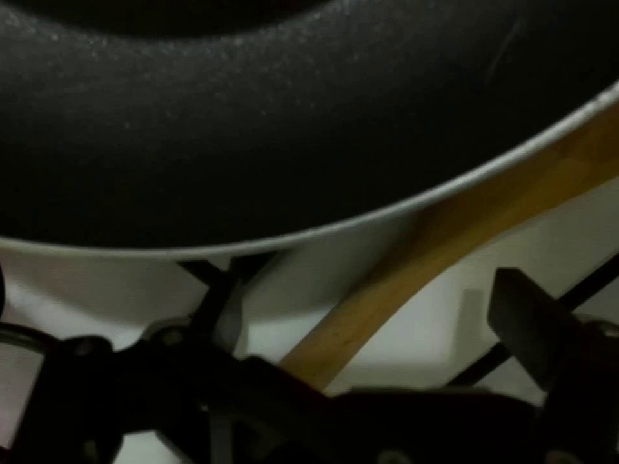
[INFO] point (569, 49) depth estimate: 99 mm
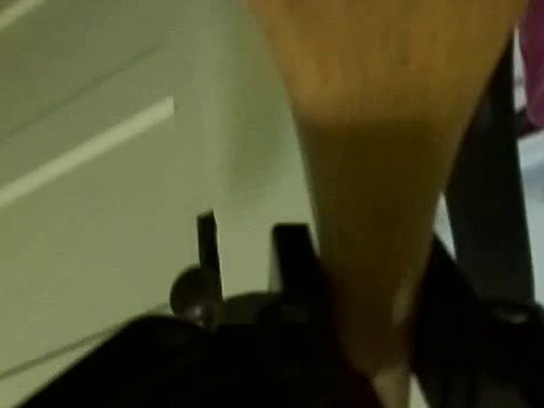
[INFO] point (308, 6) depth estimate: 129 mm
